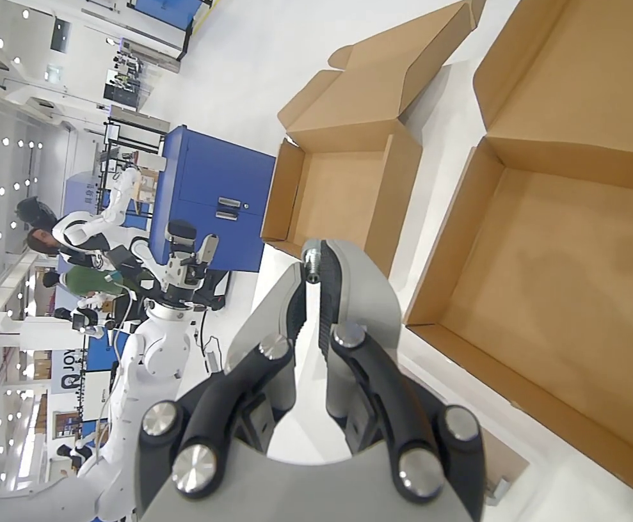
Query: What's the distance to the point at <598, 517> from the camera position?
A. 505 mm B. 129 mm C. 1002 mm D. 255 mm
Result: D.
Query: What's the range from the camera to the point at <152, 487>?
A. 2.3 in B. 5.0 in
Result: A.
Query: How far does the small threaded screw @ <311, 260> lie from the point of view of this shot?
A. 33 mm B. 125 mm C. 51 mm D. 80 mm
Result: B.
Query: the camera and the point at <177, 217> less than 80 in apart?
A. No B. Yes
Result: B.
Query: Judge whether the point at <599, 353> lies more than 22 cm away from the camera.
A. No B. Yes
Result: B.
